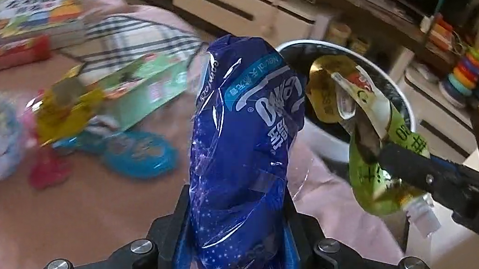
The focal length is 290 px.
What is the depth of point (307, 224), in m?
0.094
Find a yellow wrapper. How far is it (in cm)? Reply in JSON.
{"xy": [69, 109], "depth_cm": 19.4}
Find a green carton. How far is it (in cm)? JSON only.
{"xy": [147, 90], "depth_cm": 24.6}
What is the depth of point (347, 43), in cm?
110.7
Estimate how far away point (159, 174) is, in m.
0.219
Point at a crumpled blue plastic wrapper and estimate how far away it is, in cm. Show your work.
Location: (245, 146)
Edges: (190, 153), (287, 167)
Apparent size = sqrt((287 - 190)^2 + (167 - 153)^2) = 98 px
Real size: about 3.8 cm
Distance = focal length * real size / apparent size = 290 * 3.8 / 98 = 11.2 cm
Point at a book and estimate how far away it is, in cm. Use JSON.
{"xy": [32, 16], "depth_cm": 30.0}
